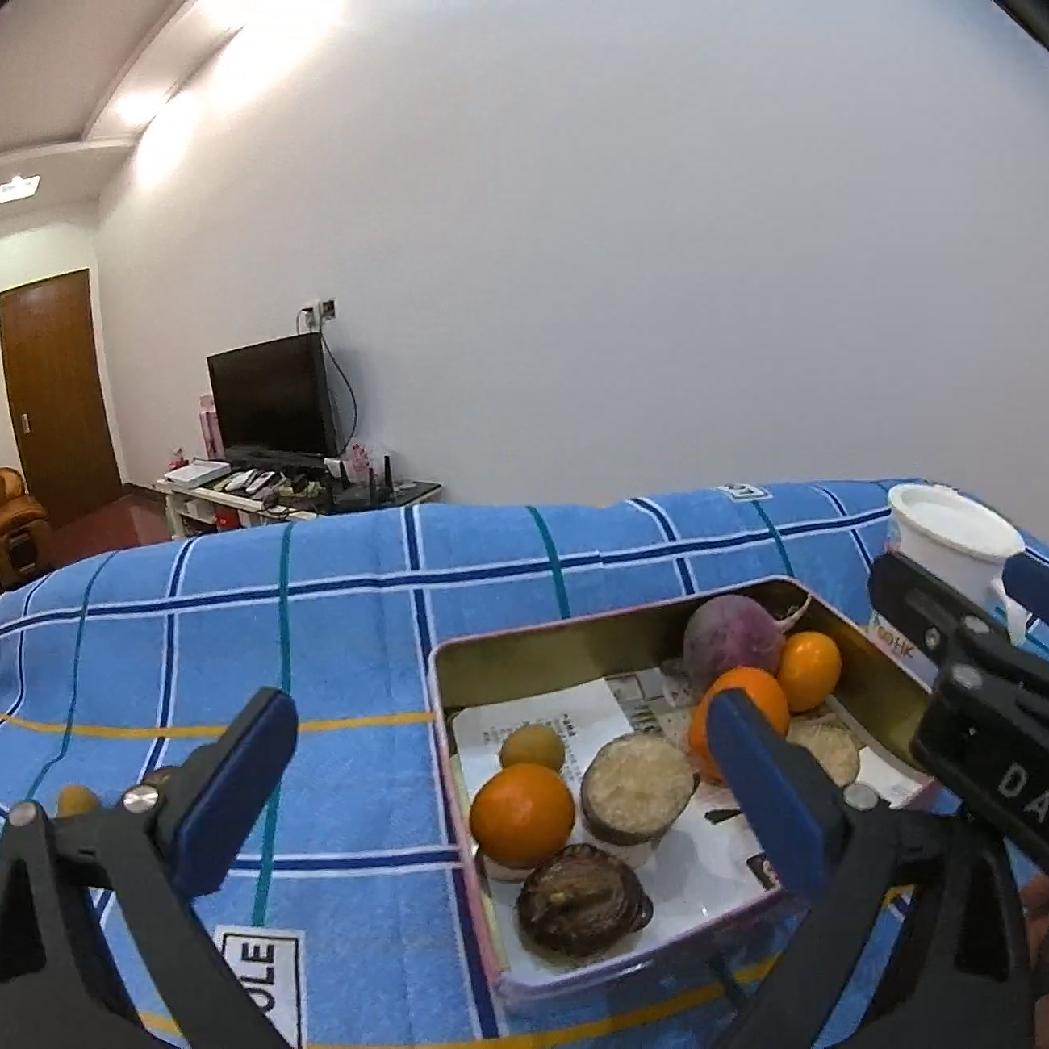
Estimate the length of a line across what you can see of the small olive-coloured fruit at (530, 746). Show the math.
True span ~ 2.4 cm
Edge pixels: (503, 744), (564, 749)
Span in the image = sqrt((564 - 503)**2 + (749 - 744)**2) = 61 px
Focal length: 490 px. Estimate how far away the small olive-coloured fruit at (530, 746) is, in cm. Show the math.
Depth = focal length * true span / span in the image = 490 * 2.4 / 61 = 19.3 cm
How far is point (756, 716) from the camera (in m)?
0.091
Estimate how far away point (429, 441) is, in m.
1.515
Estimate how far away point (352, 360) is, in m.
1.544
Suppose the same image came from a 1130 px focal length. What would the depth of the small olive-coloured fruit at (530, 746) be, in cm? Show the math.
Depth = focal length * true span / span in the image = 1130 * 2.4 / 61 = 44.5 cm
